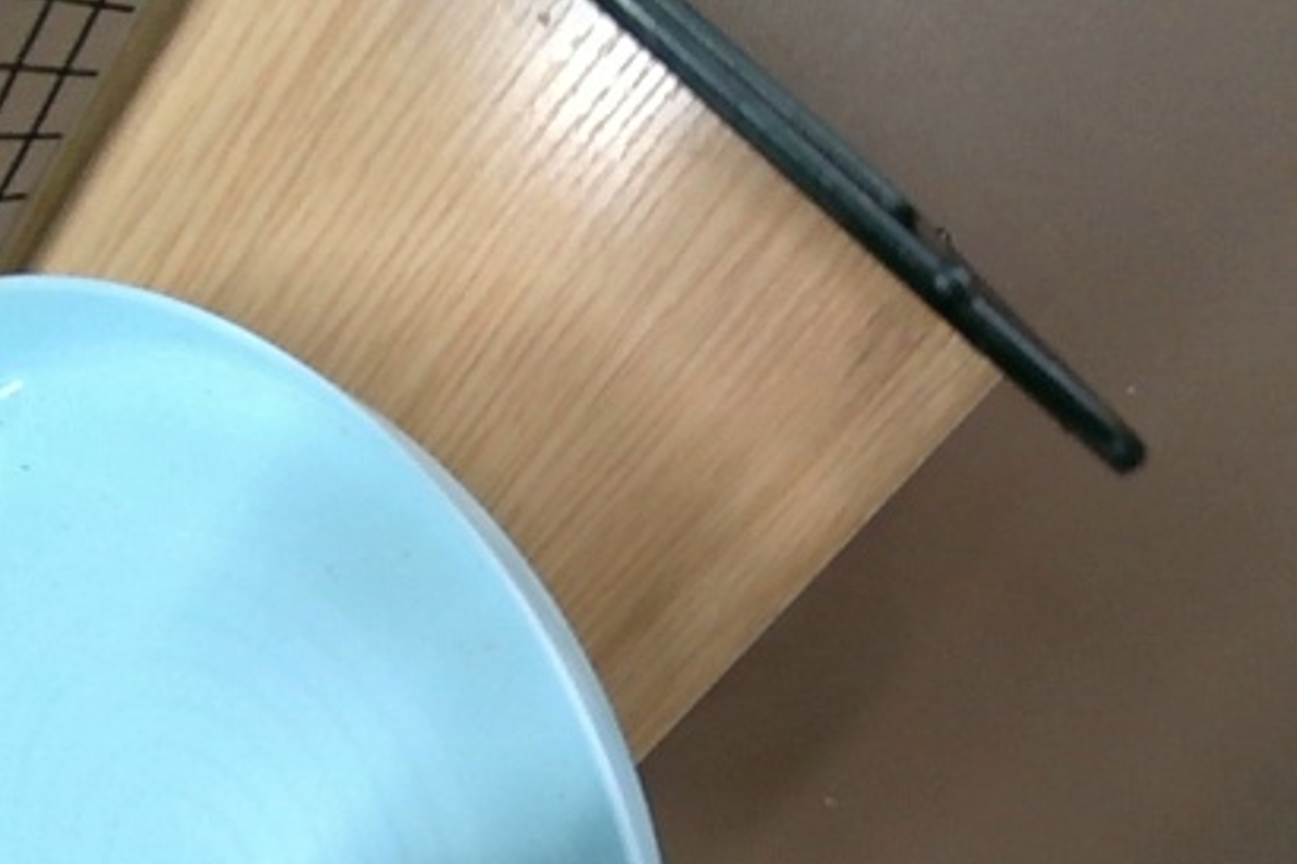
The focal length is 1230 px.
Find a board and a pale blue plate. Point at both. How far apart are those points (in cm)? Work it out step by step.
Board: at (523, 368), depth ~ 22.3 cm
Pale blue plate: at (143, 814), depth ~ 20.0 cm
Gap in the image plane ~ 9.6 cm
Depth gap = 22.3 - 20.0 = 2.3 cm
Straight-line distance = sqrt(gap in the image plane**2 + depth gap**2) = sqrt(9.6**2 + 2.3**2) = 9.9 cm
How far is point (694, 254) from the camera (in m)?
0.214
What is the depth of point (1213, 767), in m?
0.411
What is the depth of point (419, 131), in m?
0.210
